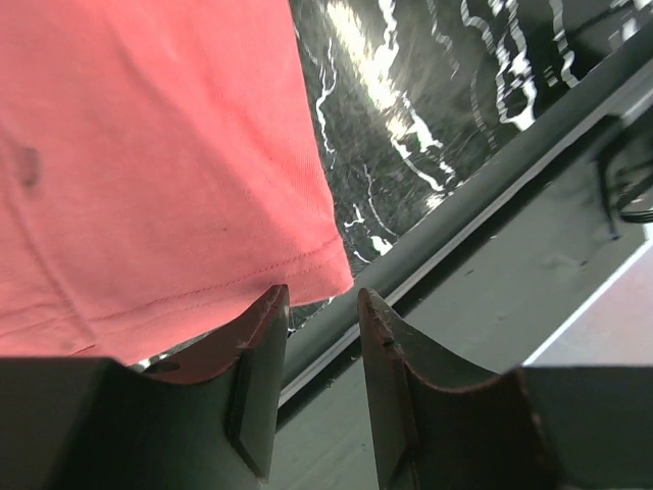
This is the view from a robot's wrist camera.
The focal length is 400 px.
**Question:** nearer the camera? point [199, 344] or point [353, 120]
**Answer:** point [199, 344]

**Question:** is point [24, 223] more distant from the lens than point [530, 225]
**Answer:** no

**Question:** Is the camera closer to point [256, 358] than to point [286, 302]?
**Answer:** yes

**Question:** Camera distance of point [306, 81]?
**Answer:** approximately 15.5 centimetres

